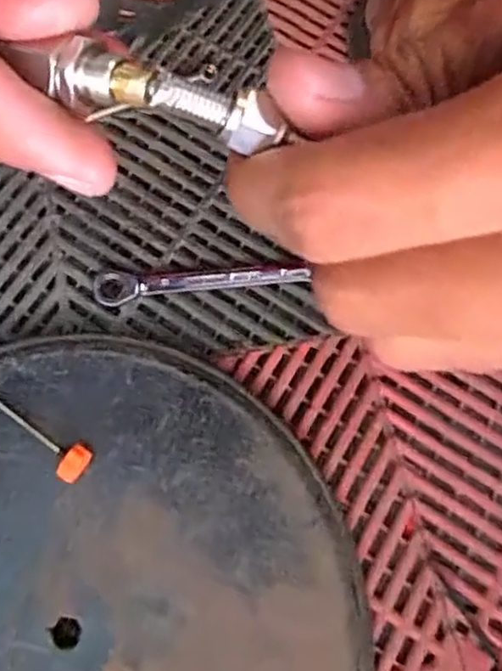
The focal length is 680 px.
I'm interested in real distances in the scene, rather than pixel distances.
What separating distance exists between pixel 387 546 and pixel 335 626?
62 mm

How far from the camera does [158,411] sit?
0.433 meters

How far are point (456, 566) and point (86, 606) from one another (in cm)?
22.2

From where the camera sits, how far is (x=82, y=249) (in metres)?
0.475

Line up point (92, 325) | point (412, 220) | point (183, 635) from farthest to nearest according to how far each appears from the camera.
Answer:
point (92, 325) → point (183, 635) → point (412, 220)

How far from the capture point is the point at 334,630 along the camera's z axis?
1.369 ft

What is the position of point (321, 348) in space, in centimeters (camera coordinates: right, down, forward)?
(4.6, 0.6, 48.0)

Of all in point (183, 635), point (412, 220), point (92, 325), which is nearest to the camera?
point (412, 220)

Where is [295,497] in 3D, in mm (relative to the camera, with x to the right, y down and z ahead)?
(24, 92, 432)

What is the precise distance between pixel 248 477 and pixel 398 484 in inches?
3.95

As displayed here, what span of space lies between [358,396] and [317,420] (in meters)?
0.032

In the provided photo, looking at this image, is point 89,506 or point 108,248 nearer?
point 89,506

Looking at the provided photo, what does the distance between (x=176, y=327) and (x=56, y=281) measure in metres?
0.091

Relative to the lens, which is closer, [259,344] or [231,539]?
[231,539]

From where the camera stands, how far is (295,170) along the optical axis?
0.106 meters

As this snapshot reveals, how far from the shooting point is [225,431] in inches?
17.11

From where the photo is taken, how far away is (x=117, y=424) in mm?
428

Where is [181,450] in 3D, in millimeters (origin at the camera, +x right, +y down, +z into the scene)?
(-44, 68, 430)

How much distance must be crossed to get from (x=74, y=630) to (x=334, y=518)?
0.161 meters

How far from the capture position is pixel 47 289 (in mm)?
467

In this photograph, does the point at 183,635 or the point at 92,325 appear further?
the point at 92,325

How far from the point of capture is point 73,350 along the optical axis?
1.420 ft

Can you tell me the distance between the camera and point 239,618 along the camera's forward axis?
415 mm
